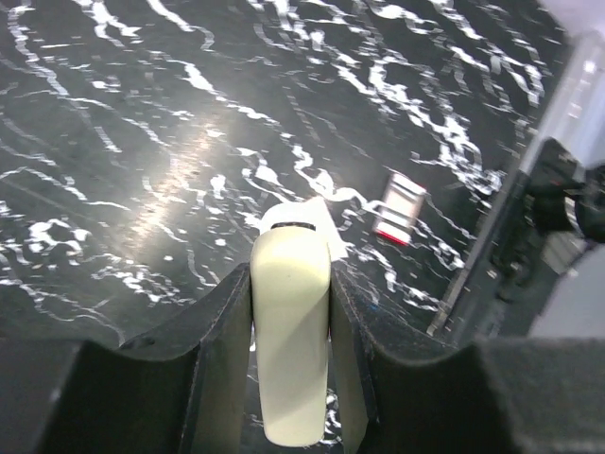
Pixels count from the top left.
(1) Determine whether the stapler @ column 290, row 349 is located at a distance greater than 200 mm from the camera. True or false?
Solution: False
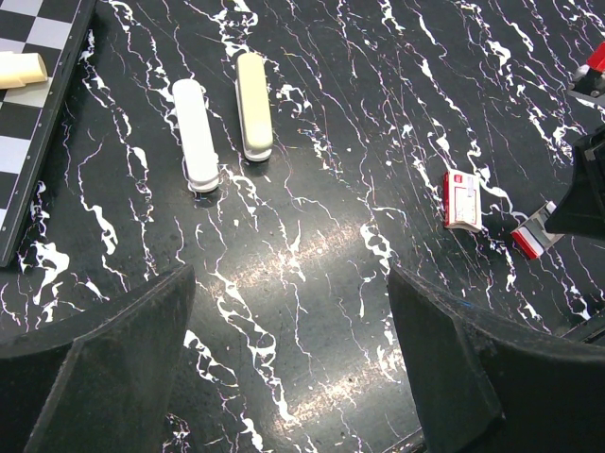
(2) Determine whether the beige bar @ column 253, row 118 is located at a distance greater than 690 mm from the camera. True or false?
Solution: False
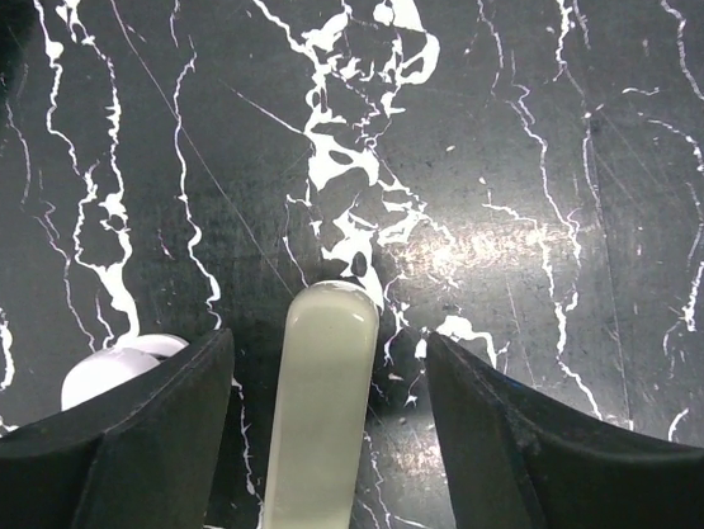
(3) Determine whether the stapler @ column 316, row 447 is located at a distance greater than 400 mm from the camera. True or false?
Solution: False
